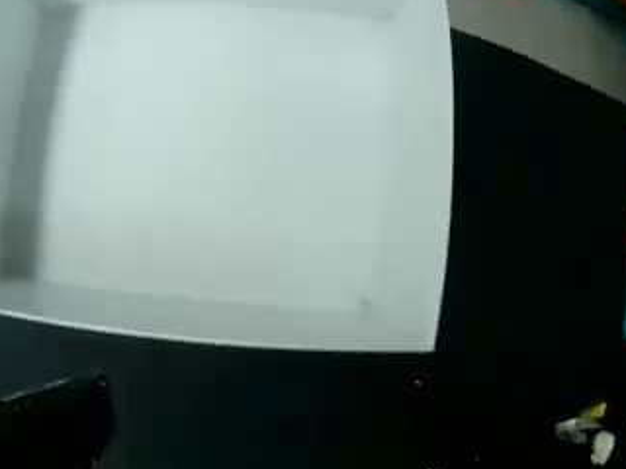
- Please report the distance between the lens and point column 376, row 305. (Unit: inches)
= 14.2
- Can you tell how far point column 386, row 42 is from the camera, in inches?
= 15.0
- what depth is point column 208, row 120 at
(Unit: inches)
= 14.1
